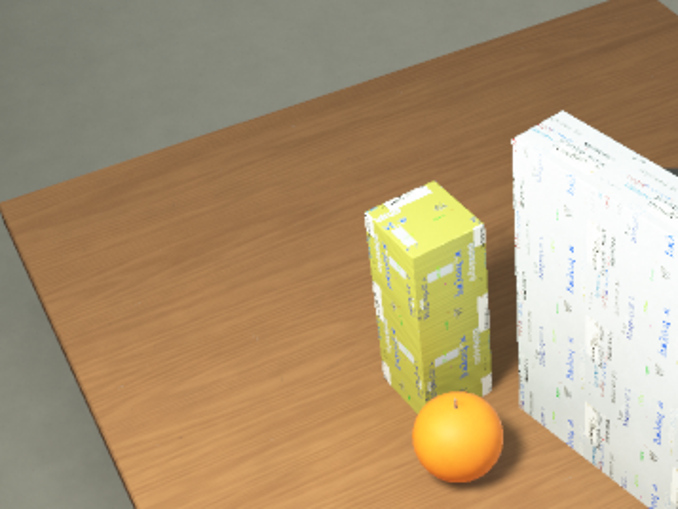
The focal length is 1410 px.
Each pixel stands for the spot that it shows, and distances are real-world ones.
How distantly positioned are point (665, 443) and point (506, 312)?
0.940 feet

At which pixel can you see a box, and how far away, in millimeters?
(633, 316), 1014 millimeters

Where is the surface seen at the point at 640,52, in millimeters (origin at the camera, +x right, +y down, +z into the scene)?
(351, -235, 1624)

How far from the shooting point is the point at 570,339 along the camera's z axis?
1.099 metres

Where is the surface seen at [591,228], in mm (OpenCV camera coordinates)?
(181, -18, 1006)

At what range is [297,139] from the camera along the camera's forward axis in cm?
156.0

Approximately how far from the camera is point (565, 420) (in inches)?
45.95

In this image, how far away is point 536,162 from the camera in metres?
1.024

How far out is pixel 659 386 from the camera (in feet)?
3.375

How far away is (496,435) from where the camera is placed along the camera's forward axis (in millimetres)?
1135

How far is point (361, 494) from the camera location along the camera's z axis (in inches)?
45.94

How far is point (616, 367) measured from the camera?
1065 millimetres
